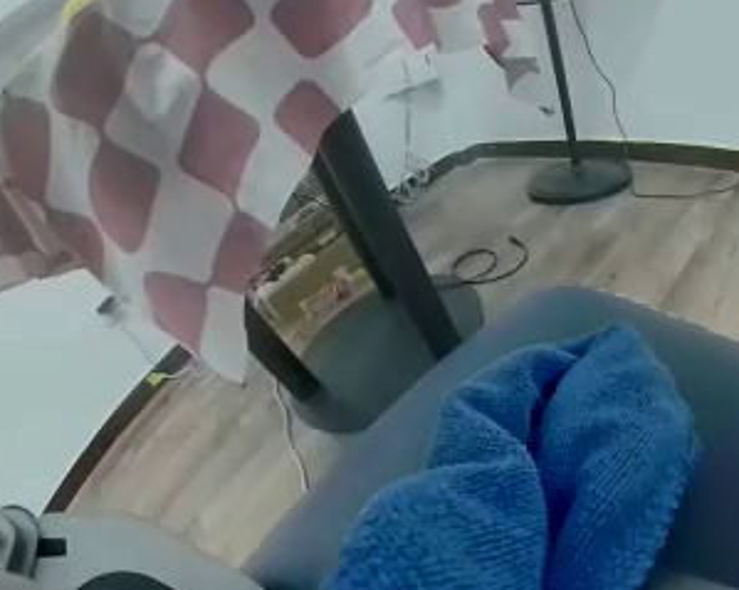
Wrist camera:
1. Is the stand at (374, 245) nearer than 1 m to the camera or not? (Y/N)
Y
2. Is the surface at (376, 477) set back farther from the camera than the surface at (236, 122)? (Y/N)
N
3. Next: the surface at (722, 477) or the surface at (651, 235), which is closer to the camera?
the surface at (722, 477)
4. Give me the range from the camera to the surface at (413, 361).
0.894 m
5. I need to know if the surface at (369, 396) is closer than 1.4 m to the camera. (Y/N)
Y
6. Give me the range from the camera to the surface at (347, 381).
0.972 m
